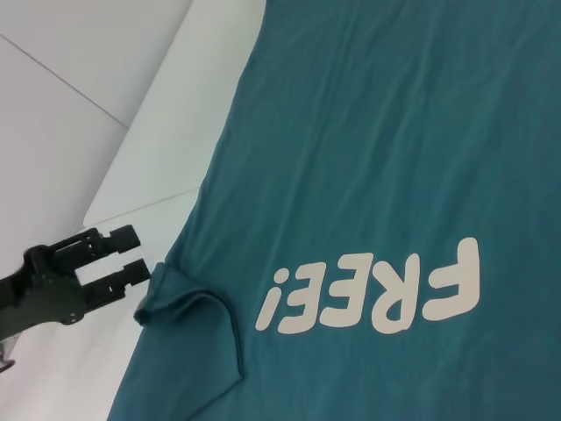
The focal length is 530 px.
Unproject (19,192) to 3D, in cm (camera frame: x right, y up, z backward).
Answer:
(-40.5, 3.1, -81.7)

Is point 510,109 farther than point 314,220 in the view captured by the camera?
No

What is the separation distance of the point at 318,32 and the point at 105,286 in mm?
352

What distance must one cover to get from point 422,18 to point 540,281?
279 mm

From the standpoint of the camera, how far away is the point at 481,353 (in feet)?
0.872

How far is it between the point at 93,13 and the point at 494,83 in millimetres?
775

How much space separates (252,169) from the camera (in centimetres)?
53.5

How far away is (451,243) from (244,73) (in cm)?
43.1

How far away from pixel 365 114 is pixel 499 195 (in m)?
0.165

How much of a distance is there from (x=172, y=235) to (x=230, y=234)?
12.2 cm

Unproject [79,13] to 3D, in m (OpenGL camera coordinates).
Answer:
(-0.346, 0.335, -0.901)

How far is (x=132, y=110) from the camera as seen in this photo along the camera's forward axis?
3.145 feet

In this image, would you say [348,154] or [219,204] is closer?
[348,154]

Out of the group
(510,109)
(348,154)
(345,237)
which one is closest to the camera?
(510,109)

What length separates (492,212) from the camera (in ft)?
0.999

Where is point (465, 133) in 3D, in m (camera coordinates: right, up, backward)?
(0.118, 0.052, -0.352)

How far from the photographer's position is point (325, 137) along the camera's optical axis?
1.543ft

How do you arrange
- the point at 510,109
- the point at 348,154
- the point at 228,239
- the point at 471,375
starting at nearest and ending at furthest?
the point at 471,375
the point at 510,109
the point at 348,154
the point at 228,239

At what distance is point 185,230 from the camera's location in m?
0.562

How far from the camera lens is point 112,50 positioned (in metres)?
0.939

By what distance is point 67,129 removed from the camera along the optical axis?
2.869 ft

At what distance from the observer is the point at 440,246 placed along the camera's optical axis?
0.318 m

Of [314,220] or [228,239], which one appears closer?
[314,220]
